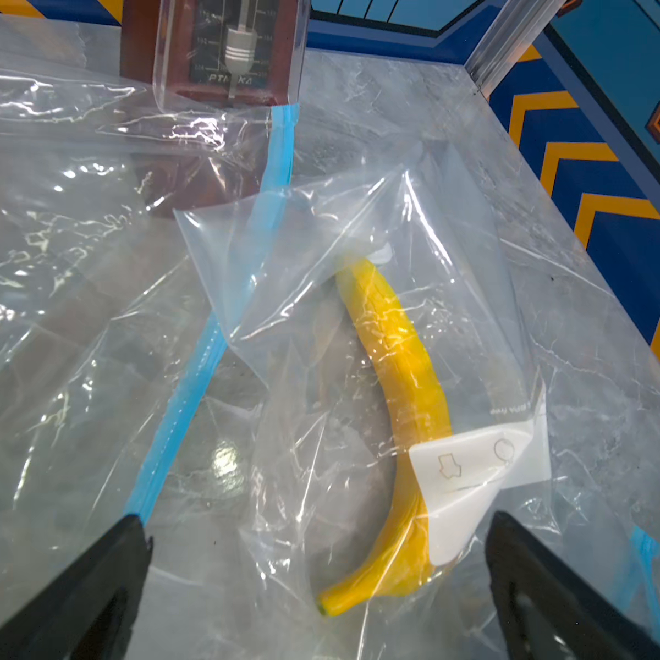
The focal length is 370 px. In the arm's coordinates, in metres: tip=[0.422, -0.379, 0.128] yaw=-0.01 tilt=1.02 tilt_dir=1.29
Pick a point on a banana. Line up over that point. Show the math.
Banana: pixel (397, 569)
Going straight down, the gripper lands at: (231, 533)
Error right in the image ≈ 0.075 m
Error up in the image ≈ -0.014 m
Image right, in the arm's axes = (cos(yaw), sin(yaw)) = (cos(-0.01), sin(-0.01)) = (1.000, -0.010)
Image up, in the arm's axes = (-sin(yaw), cos(yaw)) = (0.010, 1.000)
Move = error right × image right + error up × image up = 0.075 × (1.000, -0.010) + (-0.014) × (0.010, 1.000) = (0.075, -0.015) m
New position = tip + move = (0.422, -0.379) + (0.075, -0.015) = (0.497, -0.394) m
Length of the move = √(0.075² + (-0.015)²) = 0.076 m
Lined up before the move (within 0.02 m)? 0.076 ≥ 0.02, so no
